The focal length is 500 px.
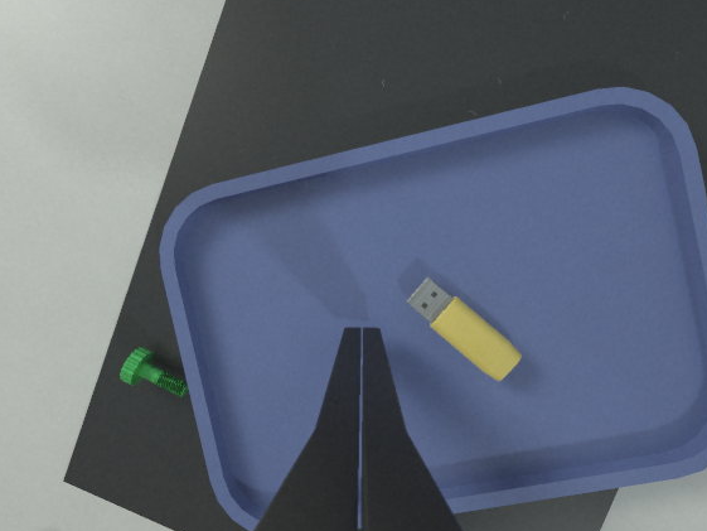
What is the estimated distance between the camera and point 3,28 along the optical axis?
7.90 inches

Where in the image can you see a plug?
(465, 329)

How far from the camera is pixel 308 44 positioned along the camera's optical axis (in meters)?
0.188

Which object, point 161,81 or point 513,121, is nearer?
point 513,121

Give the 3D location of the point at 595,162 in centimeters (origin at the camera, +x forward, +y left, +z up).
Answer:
(17.7, -8.6, 3.7)

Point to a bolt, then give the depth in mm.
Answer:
[151, 372], 191 mm

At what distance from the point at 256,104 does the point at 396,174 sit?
0.200ft

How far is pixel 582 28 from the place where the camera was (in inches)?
7.01

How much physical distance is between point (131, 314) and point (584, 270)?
176 mm

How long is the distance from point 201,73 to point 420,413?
0.156m

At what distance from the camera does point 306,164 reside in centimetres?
17.9

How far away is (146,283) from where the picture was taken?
0.654 feet

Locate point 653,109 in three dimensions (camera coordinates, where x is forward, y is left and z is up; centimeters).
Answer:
(16.7, -10.1, 5.2)

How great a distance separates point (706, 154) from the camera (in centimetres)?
17.6

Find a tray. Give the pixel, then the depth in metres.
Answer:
(502, 236), 0.182 metres

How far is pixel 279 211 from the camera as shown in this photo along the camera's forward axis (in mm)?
189

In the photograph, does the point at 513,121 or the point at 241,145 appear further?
the point at 241,145

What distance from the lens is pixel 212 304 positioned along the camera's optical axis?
194 millimetres

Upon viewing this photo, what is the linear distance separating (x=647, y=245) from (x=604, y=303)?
0.025 meters
